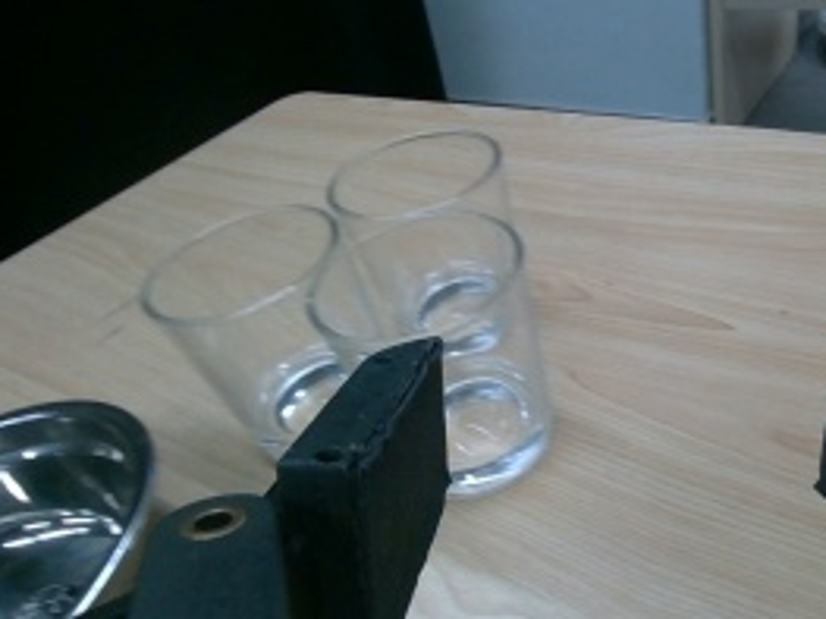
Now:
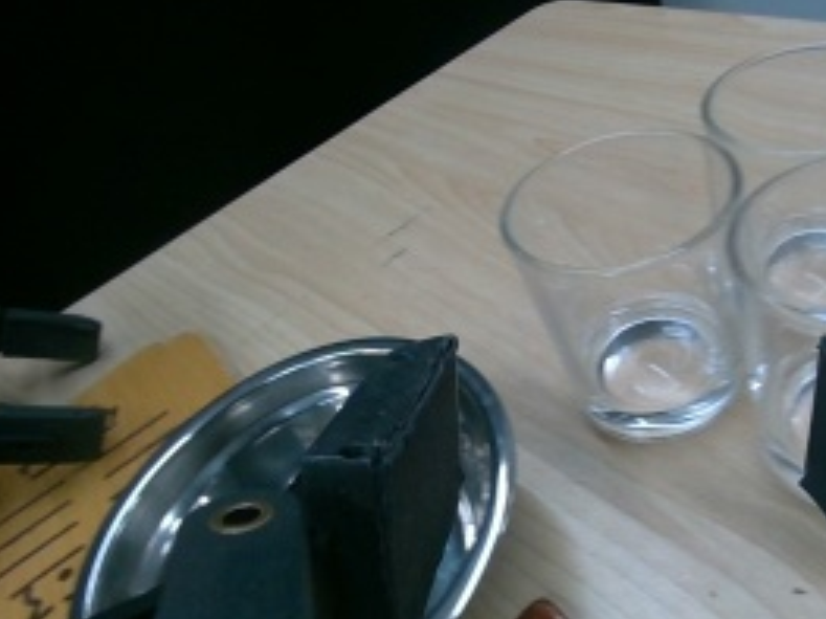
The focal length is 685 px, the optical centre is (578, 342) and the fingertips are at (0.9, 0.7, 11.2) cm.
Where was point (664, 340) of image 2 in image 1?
[332, 380]
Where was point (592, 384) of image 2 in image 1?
[266, 425]
